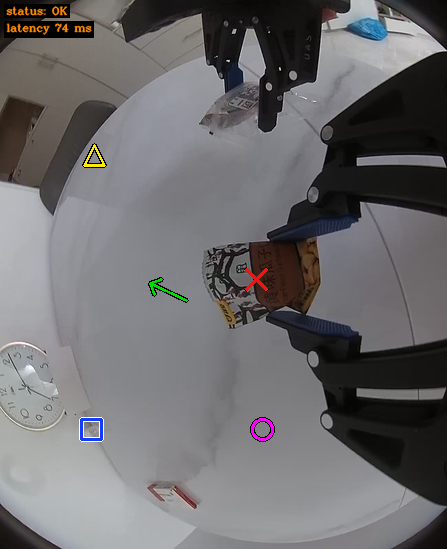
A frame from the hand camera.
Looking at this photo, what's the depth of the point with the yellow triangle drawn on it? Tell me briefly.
It's about 17.4 in away.
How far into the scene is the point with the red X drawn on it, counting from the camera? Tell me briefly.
4.5 in or so.
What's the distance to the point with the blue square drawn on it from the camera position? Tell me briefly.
Looks like 15.5 in.
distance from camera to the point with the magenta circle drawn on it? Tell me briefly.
I'd estimate 8.4 in.
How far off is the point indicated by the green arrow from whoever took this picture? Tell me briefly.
Approximately 11.8 in.
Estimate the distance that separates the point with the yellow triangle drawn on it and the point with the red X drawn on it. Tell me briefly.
About 24.3 in, straight-line.
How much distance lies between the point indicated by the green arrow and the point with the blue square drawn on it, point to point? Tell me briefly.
Somewhere around 20.0 in.
